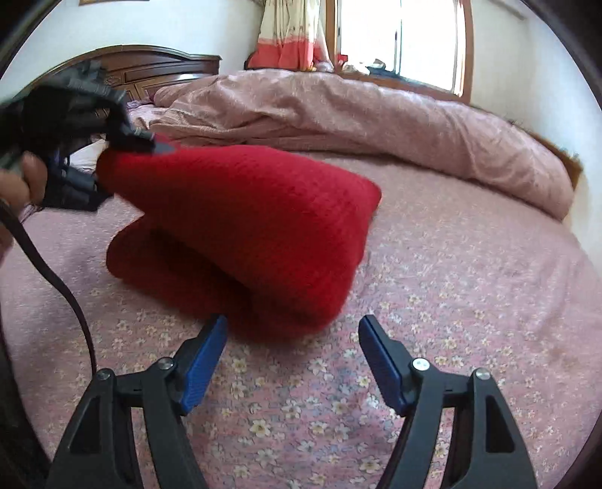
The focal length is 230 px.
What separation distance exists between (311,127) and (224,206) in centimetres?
37.7

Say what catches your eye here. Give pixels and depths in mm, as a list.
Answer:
- rumpled pink quilt [376, 116]: 370 mm
- garment [241, 225]: 121 mm
- pink flowered bedsheet [470, 293]: 177 mm

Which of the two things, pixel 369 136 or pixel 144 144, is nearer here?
pixel 144 144

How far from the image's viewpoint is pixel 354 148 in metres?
0.436

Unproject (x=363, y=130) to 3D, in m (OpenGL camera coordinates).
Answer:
(0.144, 0.251, -0.392)

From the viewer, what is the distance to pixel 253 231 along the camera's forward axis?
0.399 feet

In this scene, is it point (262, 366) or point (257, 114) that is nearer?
point (262, 366)

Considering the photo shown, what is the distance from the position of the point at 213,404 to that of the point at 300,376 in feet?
0.194

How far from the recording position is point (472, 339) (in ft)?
0.456

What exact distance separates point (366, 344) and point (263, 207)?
8.9 centimetres

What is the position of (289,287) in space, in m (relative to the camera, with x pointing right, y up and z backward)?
(-0.001, -0.016, -0.119)

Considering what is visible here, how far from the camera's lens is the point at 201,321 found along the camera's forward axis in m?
0.165

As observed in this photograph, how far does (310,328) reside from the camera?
132 mm

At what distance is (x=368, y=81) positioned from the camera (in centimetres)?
154.0

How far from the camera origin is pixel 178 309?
6.75 inches

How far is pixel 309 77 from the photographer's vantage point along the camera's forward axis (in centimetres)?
38.4

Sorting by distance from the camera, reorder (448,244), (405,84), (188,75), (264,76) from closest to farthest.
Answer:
(448,244) < (264,76) < (188,75) < (405,84)

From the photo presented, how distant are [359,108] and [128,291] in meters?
0.479
